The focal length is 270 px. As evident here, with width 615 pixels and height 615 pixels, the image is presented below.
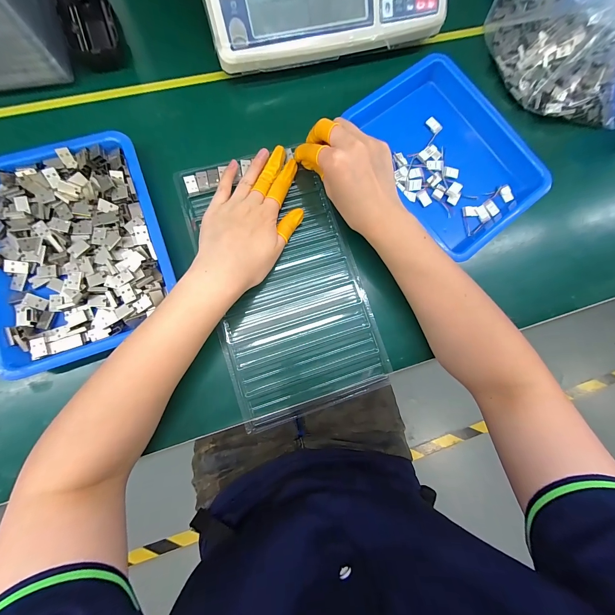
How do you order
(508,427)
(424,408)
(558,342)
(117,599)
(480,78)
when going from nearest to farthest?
(117,599) → (508,427) → (480,78) → (424,408) → (558,342)

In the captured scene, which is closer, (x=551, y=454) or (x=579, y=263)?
(x=551, y=454)

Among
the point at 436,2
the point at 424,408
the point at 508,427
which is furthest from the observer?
the point at 424,408

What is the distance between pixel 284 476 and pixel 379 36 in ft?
1.878

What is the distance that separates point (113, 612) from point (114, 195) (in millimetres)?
326

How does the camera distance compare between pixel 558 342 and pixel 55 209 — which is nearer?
pixel 55 209

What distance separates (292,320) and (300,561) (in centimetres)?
21.5

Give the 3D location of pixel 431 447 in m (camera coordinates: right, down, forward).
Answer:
(0.464, 0.521, 1.026)

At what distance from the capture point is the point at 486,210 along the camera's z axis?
33.2 centimetres

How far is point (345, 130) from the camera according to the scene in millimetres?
255

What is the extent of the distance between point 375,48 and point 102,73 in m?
0.328

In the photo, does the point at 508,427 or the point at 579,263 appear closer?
the point at 508,427

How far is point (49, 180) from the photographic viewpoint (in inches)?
10.86

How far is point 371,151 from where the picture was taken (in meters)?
0.255

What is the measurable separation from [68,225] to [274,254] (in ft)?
0.681

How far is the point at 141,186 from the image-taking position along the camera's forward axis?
280mm

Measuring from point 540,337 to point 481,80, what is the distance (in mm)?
1274

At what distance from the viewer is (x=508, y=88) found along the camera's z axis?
14.04 inches

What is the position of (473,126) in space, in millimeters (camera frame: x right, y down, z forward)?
(212, -233, 352)

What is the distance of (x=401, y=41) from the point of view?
334 millimetres

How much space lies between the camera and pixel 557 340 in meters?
1.206

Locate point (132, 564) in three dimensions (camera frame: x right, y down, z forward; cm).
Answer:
(-55.5, 81.8, 87.4)

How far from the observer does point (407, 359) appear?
308 millimetres
